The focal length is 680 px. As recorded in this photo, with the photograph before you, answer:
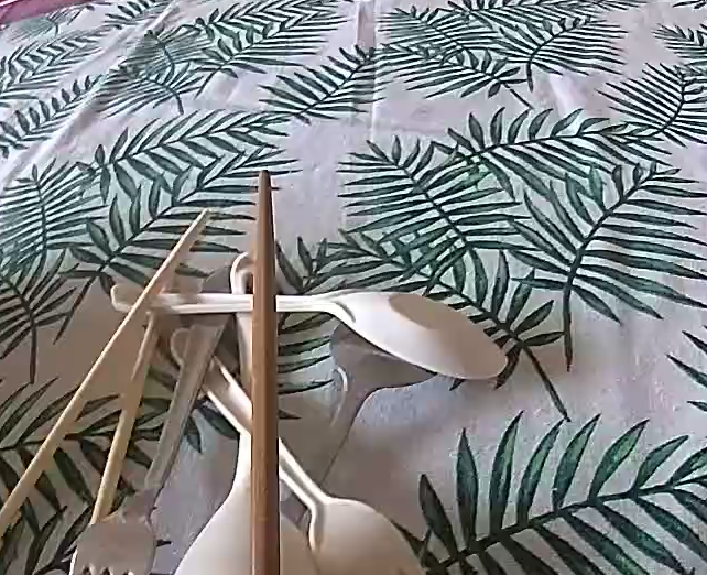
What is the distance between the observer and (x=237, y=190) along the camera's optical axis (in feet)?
1.103

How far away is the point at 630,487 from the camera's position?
0.653ft

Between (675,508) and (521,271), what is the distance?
0.116 meters

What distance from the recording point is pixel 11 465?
8.89 inches

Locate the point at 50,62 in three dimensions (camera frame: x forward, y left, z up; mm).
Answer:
(535, 254, 211)

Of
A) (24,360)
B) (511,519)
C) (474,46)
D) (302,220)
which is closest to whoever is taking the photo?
(511,519)

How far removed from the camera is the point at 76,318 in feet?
0.918

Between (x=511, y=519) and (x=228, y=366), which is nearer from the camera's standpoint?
(x=511, y=519)

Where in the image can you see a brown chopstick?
[263, 379]

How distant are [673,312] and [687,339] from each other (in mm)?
14

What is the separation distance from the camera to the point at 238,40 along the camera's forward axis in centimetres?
49.2

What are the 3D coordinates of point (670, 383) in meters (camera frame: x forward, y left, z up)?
(0.227, -0.116, -0.029)

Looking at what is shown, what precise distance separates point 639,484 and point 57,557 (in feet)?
0.635

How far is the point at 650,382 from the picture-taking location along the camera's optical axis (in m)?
0.228

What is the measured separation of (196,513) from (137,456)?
35 mm

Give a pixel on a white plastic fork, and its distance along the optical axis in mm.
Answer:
[372,548], 172 mm

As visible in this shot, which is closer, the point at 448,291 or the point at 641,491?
the point at 641,491

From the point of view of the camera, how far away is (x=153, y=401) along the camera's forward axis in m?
0.241

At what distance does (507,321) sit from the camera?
0.254 metres
